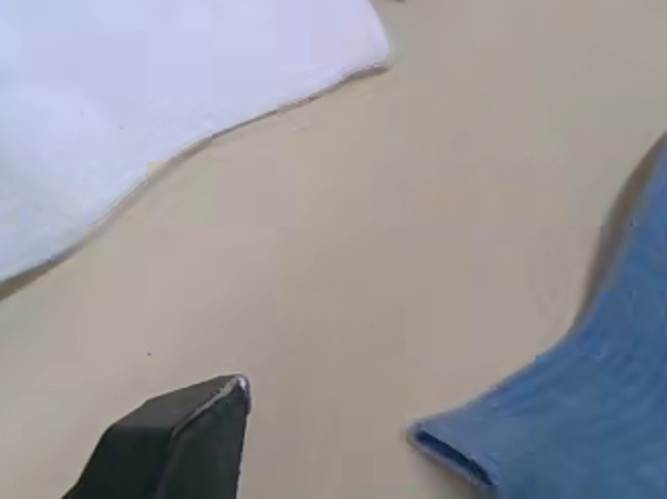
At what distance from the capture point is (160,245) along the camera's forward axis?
0.184 meters

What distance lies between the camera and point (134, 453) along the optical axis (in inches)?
2.90

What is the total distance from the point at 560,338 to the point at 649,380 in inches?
0.91

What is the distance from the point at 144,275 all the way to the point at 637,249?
12.1 cm

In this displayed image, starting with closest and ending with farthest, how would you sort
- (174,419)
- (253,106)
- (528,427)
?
(174,419)
(528,427)
(253,106)

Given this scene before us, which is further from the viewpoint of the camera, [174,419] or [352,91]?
[352,91]

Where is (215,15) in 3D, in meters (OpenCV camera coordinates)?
(-0.031, -0.063, 0.226)

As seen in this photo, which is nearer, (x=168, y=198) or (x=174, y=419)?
(x=174, y=419)

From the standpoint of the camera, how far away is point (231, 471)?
9.3 cm

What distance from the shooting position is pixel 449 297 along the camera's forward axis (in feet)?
0.629

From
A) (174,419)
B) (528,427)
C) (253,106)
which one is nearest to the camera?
(174,419)

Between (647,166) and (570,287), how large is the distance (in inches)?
2.56

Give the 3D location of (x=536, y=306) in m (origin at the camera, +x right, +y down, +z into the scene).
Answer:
(0.050, 0.014, 0.195)

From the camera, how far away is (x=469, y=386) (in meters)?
0.175

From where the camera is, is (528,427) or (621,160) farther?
(621,160)

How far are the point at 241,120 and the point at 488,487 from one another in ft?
0.366

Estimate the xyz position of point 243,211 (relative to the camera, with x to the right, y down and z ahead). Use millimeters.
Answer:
(-21, -9, 197)

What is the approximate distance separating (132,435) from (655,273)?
0.520 ft

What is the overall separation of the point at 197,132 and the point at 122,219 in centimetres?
3.2

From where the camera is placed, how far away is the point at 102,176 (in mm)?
188

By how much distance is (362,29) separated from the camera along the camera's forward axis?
0.790ft

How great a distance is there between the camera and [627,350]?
183mm

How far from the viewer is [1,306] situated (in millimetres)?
164
